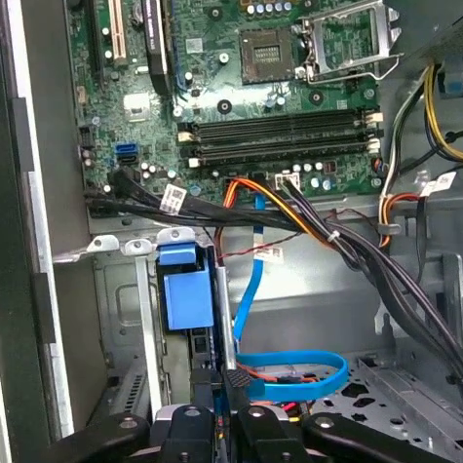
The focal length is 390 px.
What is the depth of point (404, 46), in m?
0.28
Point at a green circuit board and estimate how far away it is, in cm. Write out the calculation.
Location: (215, 34)
Edges: (75, 100), (377, 100)
Size in the image = 377 - 75 = 302 px
Physical size ~ 24.7 cm
Distance from the camera = focal length * physical size / size in the image = 390 * 24.7 / 302 = 31.9 cm
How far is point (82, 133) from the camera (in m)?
0.31
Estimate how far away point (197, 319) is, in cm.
18.2
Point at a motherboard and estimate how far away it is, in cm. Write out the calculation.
Location: (202, 93)
Edges: (75, 101), (378, 101)
Size in the image = 378 - 75 = 303 px
Physical size ~ 24.8 cm
Distance from the camera = focal length * physical size / size in the image = 390 * 24.8 / 303 = 31.9 cm
